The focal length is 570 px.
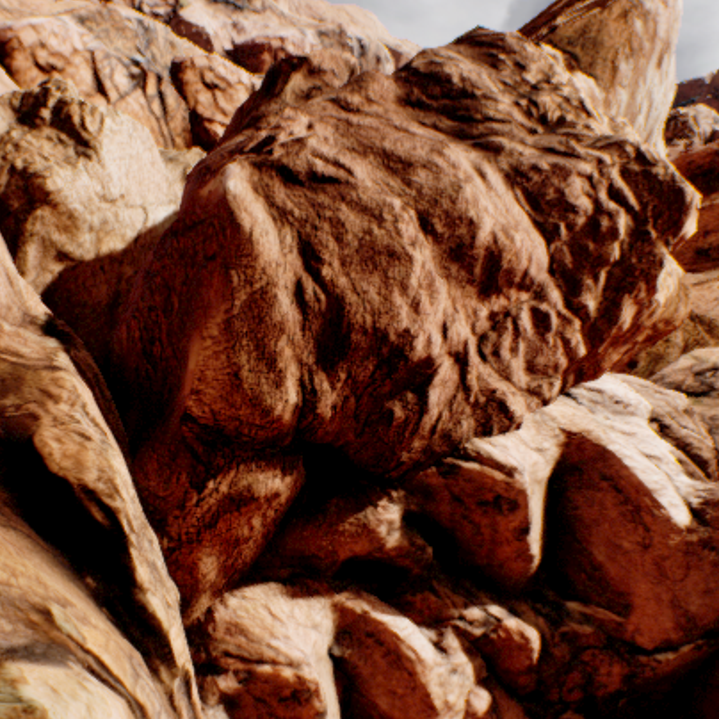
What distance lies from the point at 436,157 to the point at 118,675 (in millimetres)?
13741

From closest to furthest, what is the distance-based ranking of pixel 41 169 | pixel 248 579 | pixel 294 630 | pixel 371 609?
pixel 294 630
pixel 371 609
pixel 248 579
pixel 41 169

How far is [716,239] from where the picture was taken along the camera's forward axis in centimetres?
3720

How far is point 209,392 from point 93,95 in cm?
3800

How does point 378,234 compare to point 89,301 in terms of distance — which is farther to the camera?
point 89,301

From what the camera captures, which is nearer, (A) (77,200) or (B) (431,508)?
(B) (431,508)

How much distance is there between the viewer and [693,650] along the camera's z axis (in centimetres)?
1276

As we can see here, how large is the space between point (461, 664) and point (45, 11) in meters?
68.5

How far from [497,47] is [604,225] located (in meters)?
7.78

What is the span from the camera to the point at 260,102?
65.0ft

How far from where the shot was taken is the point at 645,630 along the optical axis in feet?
41.6

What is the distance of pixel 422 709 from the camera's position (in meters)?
11.6

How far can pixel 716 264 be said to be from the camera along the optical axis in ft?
119

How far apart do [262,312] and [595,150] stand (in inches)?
447

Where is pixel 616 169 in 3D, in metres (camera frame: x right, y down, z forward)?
(6.92, -5.07, 17.45)

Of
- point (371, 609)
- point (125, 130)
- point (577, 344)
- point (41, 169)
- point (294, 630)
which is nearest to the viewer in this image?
point (294, 630)

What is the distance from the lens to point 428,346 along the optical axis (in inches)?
523

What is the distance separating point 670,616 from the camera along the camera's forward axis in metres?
12.6

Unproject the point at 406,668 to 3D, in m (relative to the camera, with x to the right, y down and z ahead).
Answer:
(0.99, 6.74, 11.89)

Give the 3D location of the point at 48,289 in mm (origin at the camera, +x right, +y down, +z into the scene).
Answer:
(-11516, -2556, 20202)

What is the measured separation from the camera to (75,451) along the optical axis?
946 cm

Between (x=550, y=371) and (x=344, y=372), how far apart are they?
652cm

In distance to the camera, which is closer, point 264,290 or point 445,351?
point 264,290
